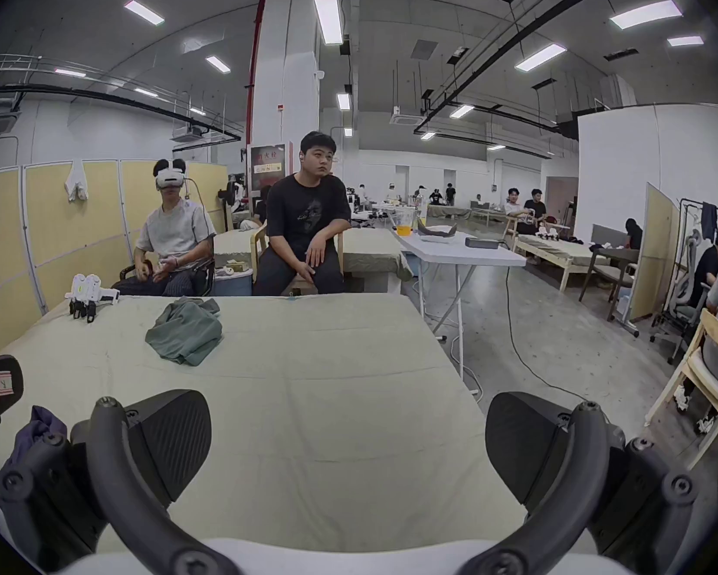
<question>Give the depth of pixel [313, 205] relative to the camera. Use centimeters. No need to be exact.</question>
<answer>130</answer>
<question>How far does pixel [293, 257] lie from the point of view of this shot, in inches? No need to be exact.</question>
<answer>50</answer>
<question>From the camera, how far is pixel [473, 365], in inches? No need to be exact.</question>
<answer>52</answer>
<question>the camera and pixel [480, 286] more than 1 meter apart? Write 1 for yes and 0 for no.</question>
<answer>1</answer>
